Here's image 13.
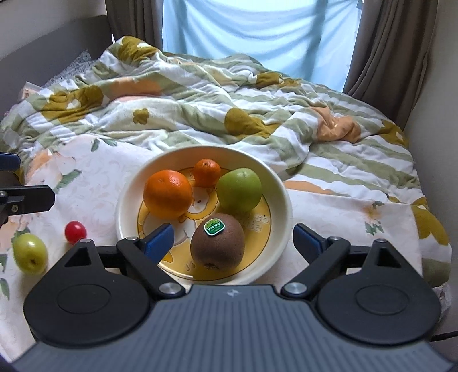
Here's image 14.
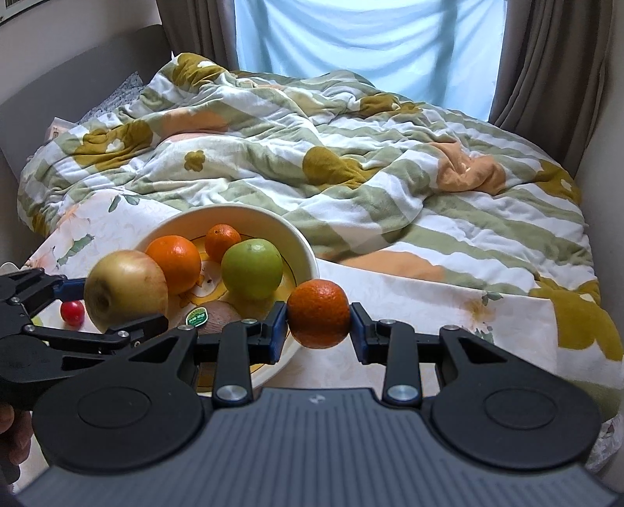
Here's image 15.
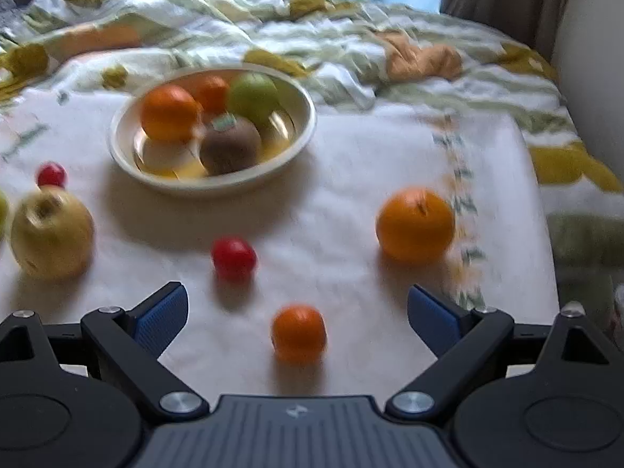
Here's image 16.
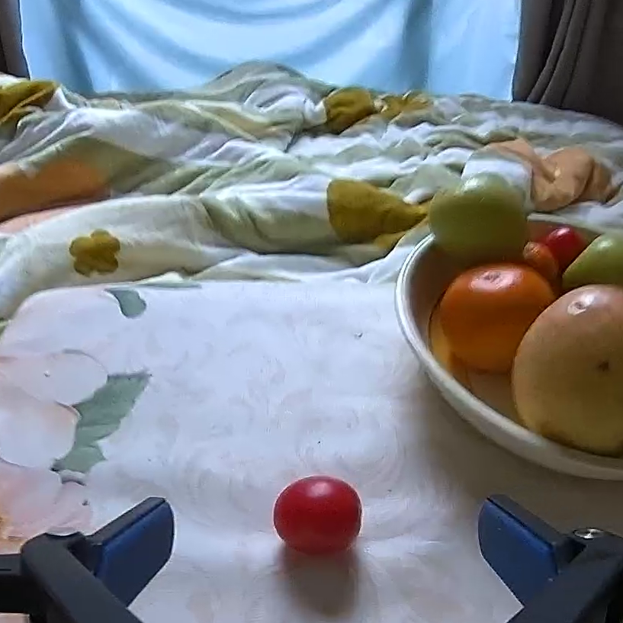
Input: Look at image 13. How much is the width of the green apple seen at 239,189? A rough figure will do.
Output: Roughly 0.05 metres
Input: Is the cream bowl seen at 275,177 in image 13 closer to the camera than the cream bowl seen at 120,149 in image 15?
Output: Yes
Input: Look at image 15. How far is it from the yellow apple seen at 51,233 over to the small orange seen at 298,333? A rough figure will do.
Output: Roughly 0.18 metres
